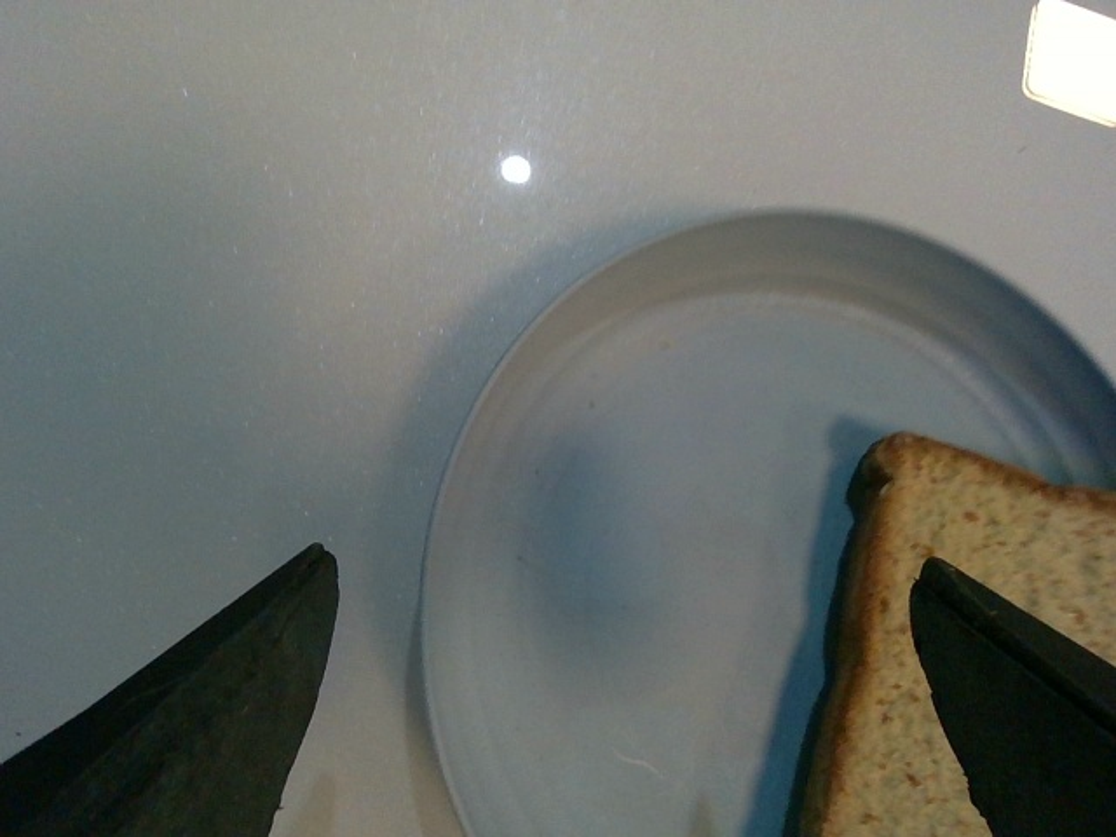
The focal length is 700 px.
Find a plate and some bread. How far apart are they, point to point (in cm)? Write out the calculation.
Plate: pixel (611, 454), depth ≈ 18.2 cm
Bread: pixel (977, 522), depth ≈ 17.0 cm
Offset across the image ≈ 9.1 cm
Depth offset = 18.2 − 17.0 = 1.2 cm
Distance = √(offset across the image² + depth offset²) = √(9.1² + 1.2²) = 9.2 cm
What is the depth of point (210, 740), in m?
0.070
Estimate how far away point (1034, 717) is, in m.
0.078
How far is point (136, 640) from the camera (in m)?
0.163
